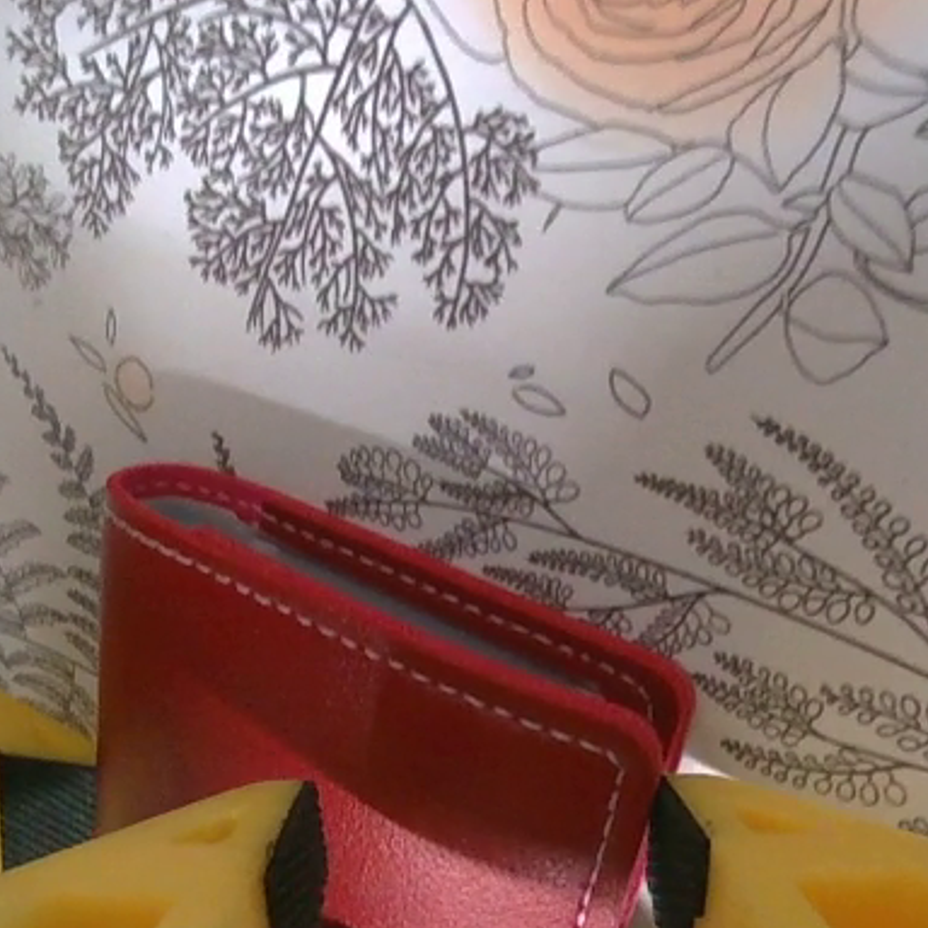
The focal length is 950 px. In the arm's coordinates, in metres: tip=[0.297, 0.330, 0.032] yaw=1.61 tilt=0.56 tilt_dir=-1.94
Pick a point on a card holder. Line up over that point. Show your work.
Card holder: pixel (486, 745)
Spot straight below the gripper: (488, 820)
Gap right in the picture ≈ 0.000 m
Gap up in the picture ≈ 0.009 m
Picture right, in the arm's axes = (cos(yaw), sin(yaw)) = (cos(1.61), sin(1.61)) = (-0.039, 0.999)
Picture up, in the arm's axes = (-sin(yaw), cos(yaw)) = (-0.999, -0.039)
Move = gap right × picture right + gap up × picture up = 0.000 × (-0.039, 0.999) + 0.009 × (-0.999, -0.039) = (-0.009, 0.000) m
Target = tip + move = (0.297, 0.330) + (-0.009, 0.000) = (0.288, 0.330) m
Length of the move = √((-0.009)² + 0.000²) = 0.009 m
Lined up before the move (within 0.02 m)? 0.009 < 0.02, so yes
